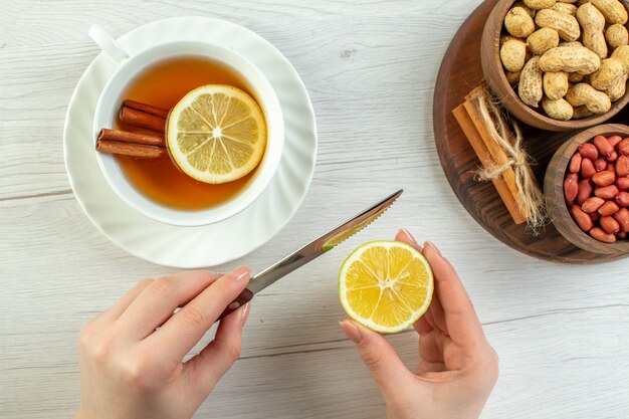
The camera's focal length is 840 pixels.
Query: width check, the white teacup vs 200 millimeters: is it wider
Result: No
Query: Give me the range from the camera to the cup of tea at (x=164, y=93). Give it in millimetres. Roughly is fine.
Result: 501 millimeters
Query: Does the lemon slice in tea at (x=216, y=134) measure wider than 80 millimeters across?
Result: No
